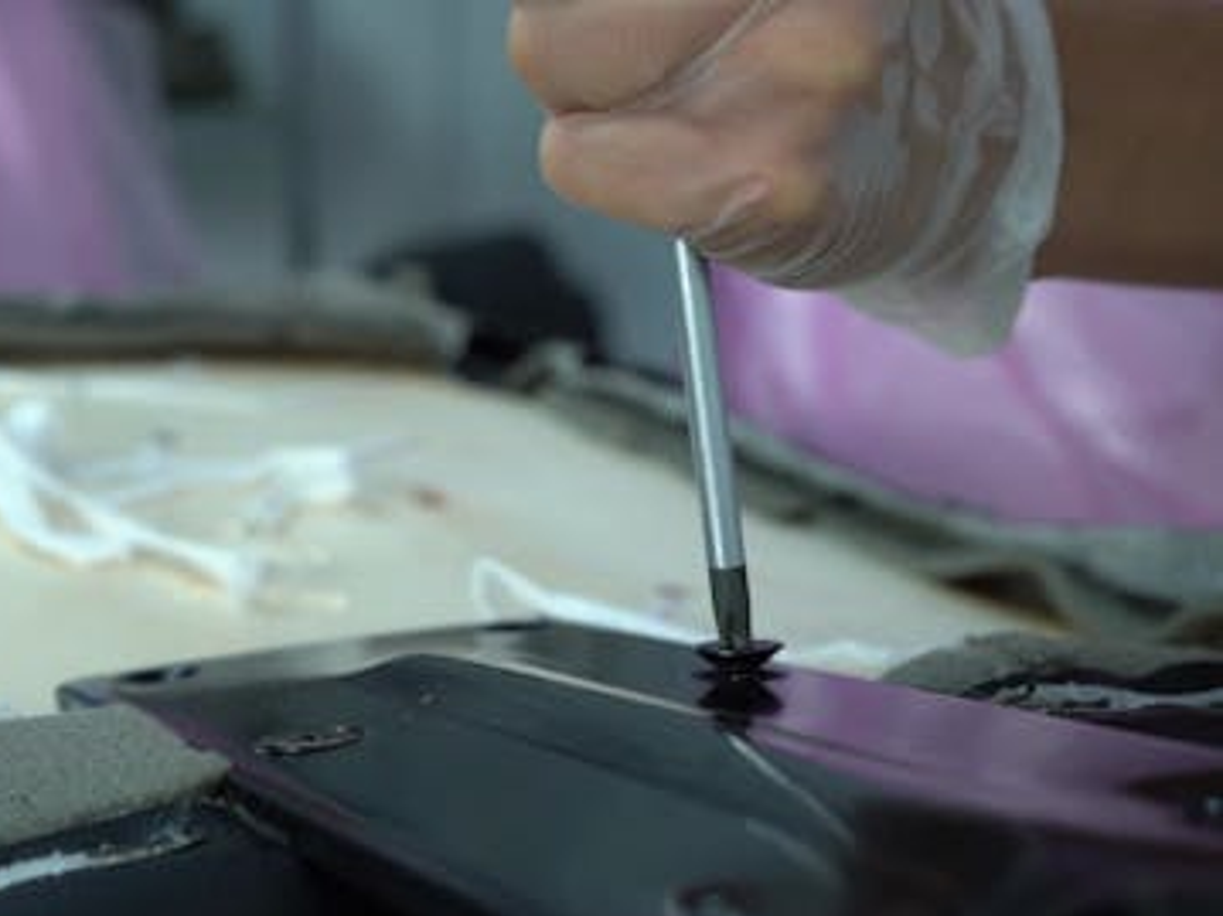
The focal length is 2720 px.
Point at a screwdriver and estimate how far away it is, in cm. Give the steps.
Location: (717, 478)
Edges: (686, 243), (740, 672)
Apparent size = √((740 − 686)² + (672 − 243)²) = 432 px
Actual size ≈ 10.0 cm
Distance from the camera = focal length × actual size ÷ apparent size = 2720 × 10.0 ÷ 432 = 63.0 cm
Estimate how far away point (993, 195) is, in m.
0.705
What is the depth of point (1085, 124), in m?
0.750
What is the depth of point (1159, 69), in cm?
75.3
